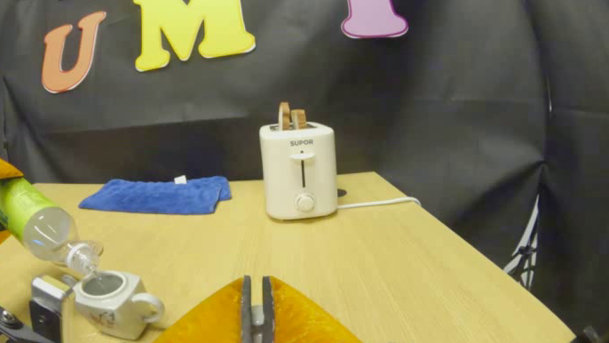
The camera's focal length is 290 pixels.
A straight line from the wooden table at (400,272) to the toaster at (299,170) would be 0.232 meters long.
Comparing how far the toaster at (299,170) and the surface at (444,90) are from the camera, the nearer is the toaster at (299,170).
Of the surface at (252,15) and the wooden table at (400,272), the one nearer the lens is the wooden table at (400,272).
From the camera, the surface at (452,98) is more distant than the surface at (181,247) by 0.210 meters.
